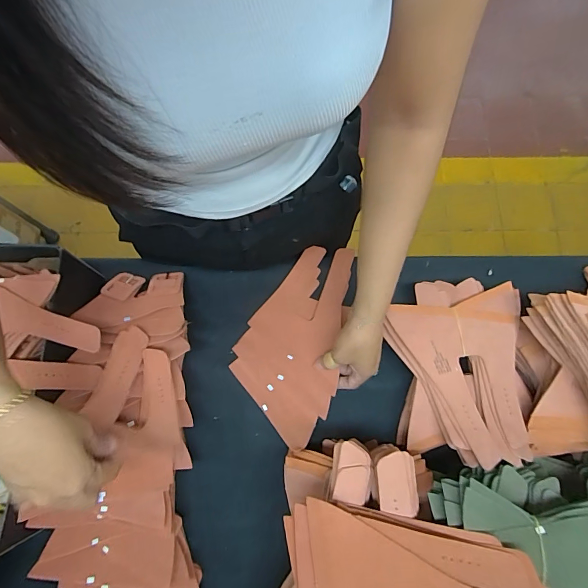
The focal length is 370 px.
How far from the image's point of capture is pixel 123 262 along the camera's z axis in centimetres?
56.6

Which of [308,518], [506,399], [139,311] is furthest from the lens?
[139,311]

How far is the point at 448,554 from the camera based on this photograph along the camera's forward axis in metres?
0.322

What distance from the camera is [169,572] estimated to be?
16.47 inches

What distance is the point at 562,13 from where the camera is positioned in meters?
1.646

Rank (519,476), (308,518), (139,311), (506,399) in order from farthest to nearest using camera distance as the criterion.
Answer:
(139,311) > (506,399) > (519,476) > (308,518)

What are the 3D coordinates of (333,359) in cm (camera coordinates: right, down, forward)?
(4.9, 8.1, 46.7)

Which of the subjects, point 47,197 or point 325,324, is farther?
point 47,197

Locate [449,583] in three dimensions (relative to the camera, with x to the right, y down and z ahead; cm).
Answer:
(13.0, 24.1, 31.1)

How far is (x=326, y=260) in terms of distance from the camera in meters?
0.567

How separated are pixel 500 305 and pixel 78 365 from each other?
1.761ft

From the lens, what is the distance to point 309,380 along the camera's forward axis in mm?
508

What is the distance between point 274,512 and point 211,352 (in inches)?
8.85

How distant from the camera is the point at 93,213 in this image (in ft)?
4.723

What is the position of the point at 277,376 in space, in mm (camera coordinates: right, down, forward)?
(-23, 115, 517)

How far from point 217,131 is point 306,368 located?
0.358m

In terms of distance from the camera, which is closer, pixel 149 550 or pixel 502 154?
pixel 149 550

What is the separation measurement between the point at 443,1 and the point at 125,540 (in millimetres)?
585

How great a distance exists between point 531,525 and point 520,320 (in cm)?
23.8

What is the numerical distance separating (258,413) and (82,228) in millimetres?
1263

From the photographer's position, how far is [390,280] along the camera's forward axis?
404 millimetres

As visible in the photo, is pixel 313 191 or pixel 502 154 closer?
pixel 313 191

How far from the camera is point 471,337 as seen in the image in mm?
472
